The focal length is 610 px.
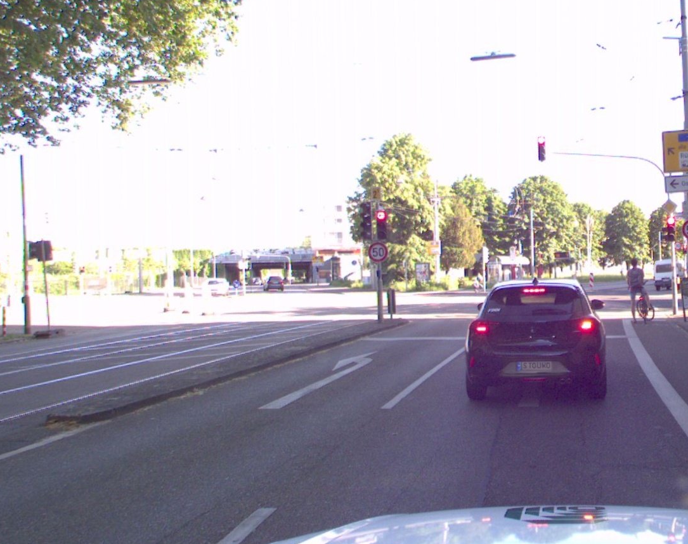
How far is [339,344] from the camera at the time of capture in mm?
13827

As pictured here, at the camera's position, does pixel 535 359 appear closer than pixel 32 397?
Yes

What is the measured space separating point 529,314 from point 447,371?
112 inches

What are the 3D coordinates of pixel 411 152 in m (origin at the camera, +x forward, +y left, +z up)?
(60.12, -6.82, 11.33)

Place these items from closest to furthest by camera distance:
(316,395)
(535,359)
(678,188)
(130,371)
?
(535,359) < (316,395) < (130,371) < (678,188)

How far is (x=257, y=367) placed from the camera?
1074 cm

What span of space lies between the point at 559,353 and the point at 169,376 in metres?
5.65

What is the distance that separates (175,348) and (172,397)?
6640 millimetres

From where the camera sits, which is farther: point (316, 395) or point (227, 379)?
point (227, 379)

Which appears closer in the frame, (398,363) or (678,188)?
(398,363)

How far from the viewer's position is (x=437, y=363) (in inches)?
411

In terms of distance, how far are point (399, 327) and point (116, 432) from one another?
37.2ft

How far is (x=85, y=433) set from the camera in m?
7.14

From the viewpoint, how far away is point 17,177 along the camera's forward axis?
23.5 m

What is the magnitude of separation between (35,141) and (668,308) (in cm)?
2360

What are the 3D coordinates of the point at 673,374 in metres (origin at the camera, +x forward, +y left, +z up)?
(7.77, -4.58, -1.46)

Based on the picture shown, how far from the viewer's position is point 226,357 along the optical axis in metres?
13.1

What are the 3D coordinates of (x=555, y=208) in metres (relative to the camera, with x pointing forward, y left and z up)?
(70.69, -25.34, 7.66)

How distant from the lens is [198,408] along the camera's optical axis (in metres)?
8.04

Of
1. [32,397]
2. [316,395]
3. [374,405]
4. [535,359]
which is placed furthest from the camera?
[32,397]

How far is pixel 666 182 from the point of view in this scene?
15530 millimetres

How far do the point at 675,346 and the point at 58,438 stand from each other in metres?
9.52

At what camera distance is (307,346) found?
12960 mm
